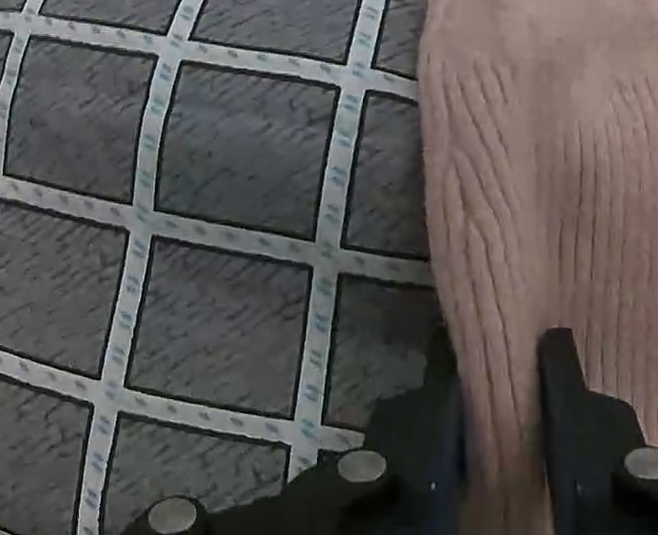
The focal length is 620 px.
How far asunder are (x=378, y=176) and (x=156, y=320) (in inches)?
2.06

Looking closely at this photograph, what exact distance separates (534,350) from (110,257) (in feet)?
0.277

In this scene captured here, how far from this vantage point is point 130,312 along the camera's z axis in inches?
4.70

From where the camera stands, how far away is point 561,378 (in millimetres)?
94

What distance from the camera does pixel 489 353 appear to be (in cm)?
10.1

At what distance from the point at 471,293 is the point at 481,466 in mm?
30

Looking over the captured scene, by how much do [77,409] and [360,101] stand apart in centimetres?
8.5

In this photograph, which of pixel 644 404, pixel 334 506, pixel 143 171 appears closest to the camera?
pixel 334 506

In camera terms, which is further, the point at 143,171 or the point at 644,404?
the point at 143,171

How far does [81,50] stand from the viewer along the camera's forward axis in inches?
5.09

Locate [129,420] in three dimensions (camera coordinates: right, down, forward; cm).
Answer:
(-4.0, 3.0, 11.4)

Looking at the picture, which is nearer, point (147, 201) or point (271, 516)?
point (271, 516)

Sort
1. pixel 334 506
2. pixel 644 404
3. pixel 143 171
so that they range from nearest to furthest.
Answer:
pixel 334 506
pixel 644 404
pixel 143 171

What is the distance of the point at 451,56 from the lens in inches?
4.56

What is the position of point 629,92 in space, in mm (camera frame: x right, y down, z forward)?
(62, -37, 114)

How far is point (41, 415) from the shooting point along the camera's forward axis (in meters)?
0.116

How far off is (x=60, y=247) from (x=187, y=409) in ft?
0.143

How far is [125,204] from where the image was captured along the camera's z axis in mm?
124

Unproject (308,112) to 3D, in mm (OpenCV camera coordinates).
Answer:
(-5, -31, 122)

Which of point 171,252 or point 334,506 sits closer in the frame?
point 334,506

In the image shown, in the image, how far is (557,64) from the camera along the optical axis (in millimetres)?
114

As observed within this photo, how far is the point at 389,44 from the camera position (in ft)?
0.414

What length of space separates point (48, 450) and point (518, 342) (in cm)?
9.6
